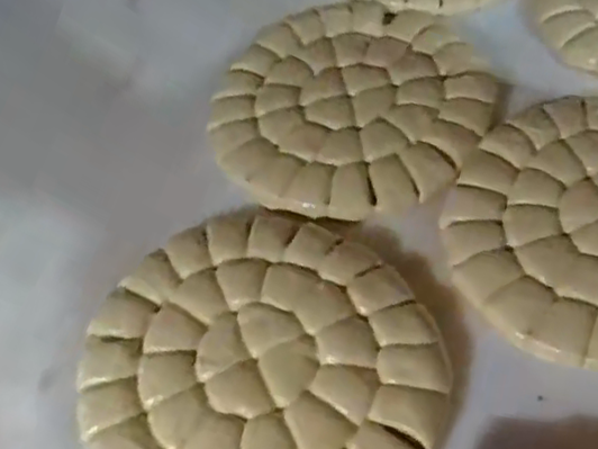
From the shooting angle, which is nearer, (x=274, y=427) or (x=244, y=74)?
(x=274, y=427)

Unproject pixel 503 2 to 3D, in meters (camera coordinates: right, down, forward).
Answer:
(0.235, -0.256, 0.807)

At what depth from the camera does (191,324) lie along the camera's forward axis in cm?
62.0

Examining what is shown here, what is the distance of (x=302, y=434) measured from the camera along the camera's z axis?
0.549m

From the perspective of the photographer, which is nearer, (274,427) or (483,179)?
(274,427)

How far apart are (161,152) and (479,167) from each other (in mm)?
334

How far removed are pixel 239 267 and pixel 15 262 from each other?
0.795 feet

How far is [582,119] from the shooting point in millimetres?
674

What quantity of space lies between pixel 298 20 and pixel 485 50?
0.702ft

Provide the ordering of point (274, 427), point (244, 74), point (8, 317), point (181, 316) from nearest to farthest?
point (274, 427)
point (181, 316)
point (8, 317)
point (244, 74)

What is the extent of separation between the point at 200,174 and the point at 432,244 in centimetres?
27.6

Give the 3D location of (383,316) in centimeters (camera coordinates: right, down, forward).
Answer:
(6.9, 7.4, 58.7)

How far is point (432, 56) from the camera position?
2.498ft

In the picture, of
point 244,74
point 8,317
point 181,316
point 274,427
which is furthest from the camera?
point 244,74

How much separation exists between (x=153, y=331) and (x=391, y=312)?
19.6cm

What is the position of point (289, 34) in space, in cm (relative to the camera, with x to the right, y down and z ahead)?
(-1.0, -21.3, 81.2)

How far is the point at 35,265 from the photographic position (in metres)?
0.741

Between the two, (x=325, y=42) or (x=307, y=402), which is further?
(x=325, y=42)

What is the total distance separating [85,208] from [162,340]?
24.7 centimetres

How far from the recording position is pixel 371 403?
1.821 ft

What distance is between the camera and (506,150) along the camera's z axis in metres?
0.678

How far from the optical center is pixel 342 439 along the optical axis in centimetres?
54.4

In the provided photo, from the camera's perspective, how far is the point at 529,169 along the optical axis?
660 mm
